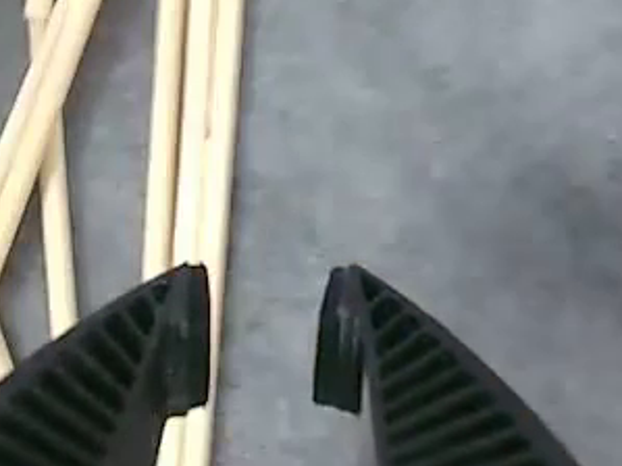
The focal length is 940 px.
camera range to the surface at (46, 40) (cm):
20
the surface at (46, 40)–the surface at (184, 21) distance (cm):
3
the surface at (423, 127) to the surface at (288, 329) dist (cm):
5
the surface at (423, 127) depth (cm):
21
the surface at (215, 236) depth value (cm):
21
